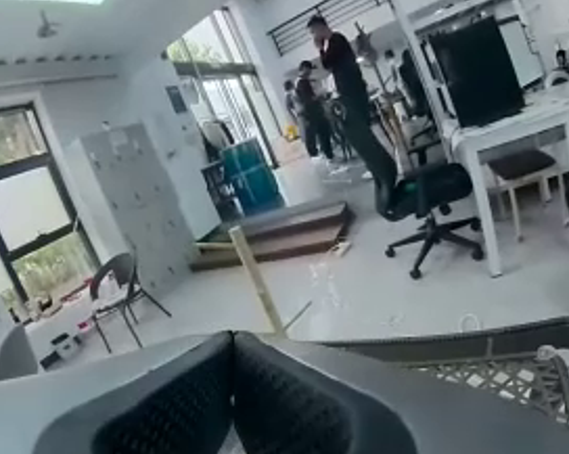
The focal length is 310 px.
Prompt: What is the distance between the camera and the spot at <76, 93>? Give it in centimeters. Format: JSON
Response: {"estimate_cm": 282}

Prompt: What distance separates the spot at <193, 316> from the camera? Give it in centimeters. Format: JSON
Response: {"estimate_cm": 245}

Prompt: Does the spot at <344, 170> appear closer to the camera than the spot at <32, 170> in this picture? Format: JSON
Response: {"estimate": false}

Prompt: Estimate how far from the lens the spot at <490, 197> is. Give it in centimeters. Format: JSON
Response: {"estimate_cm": 220}

